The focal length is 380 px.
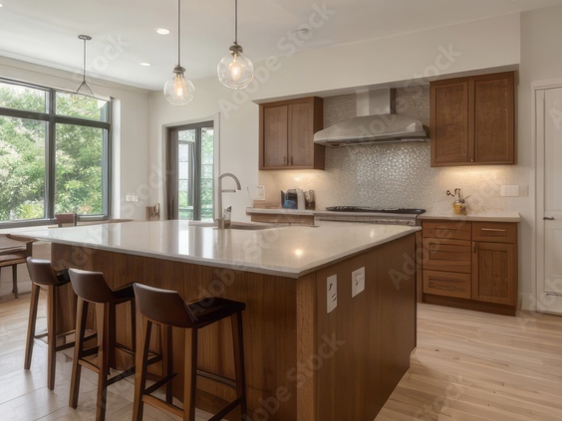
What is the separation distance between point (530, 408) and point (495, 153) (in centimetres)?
238

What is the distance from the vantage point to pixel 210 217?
6.61 meters

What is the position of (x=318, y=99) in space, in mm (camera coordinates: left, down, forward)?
(-523, -1464, 4875)

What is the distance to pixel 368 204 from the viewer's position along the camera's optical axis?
4.64 m

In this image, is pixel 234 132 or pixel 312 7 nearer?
pixel 312 7

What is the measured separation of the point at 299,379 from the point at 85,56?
5.07 meters

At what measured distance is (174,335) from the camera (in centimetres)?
240

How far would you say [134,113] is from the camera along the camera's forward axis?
6638mm

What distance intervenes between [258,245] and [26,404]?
1.70 metres

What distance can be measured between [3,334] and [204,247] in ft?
9.10

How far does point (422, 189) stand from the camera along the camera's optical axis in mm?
4208

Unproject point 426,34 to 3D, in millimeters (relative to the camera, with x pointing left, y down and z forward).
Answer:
(-1578, -1890, 3797)

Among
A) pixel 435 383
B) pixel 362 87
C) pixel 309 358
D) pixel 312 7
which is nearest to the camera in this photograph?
pixel 309 358

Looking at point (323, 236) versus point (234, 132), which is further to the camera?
point (234, 132)

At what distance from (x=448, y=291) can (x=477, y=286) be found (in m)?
0.29

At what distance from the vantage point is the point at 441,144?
3817mm

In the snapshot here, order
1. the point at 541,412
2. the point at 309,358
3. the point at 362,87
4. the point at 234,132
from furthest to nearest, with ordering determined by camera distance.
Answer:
1. the point at 234,132
2. the point at 362,87
3. the point at 541,412
4. the point at 309,358

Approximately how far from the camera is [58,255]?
3034 millimetres

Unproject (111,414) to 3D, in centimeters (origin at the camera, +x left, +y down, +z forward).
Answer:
(90, 111, 229)

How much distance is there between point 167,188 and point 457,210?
190 inches

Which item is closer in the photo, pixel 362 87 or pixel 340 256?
pixel 340 256

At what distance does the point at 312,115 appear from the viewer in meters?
4.81

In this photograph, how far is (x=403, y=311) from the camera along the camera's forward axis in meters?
2.43
